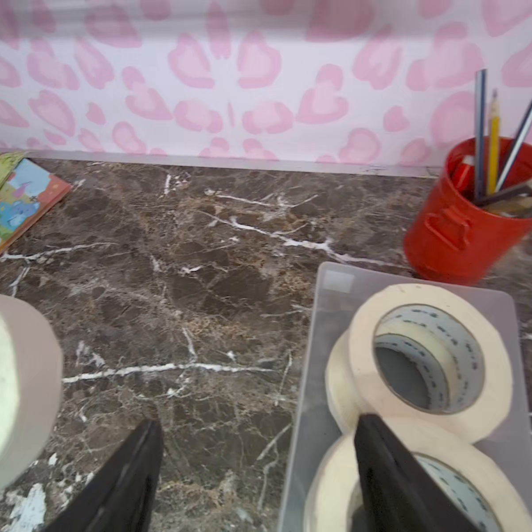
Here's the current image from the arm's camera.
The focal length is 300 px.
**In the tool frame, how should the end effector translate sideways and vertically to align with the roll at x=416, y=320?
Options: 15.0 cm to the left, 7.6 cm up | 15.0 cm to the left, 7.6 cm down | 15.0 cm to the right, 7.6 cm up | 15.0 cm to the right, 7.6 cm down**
15.0 cm to the right, 7.6 cm down

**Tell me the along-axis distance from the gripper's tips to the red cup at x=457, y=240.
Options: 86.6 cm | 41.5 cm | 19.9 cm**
19.9 cm

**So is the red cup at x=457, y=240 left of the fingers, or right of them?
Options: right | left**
right

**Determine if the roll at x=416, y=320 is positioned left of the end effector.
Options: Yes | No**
No

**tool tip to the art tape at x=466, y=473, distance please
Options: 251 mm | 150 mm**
150 mm

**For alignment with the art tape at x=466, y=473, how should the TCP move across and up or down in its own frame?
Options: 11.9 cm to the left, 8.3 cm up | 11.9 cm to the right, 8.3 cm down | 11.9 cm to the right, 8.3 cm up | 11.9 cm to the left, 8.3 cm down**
11.9 cm to the right, 8.3 cm down

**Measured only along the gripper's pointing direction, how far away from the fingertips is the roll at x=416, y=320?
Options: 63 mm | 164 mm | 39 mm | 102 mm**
164 mm

